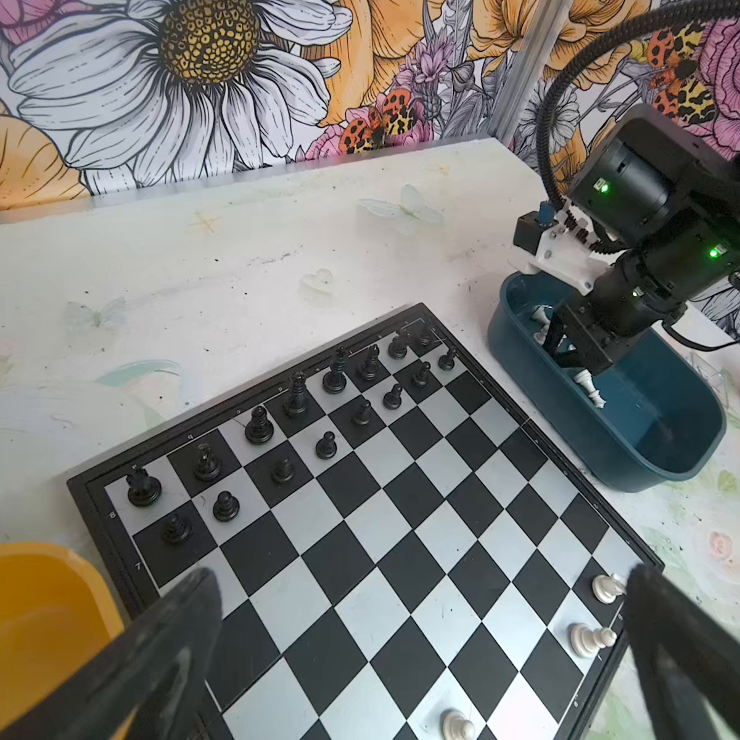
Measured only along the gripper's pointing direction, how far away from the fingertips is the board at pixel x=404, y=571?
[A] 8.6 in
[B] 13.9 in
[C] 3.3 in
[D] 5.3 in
D
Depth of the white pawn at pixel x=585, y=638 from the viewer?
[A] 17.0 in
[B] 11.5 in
B
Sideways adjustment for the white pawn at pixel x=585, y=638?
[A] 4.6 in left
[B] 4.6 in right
B
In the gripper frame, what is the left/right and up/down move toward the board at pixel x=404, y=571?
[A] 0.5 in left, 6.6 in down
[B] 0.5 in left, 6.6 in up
A
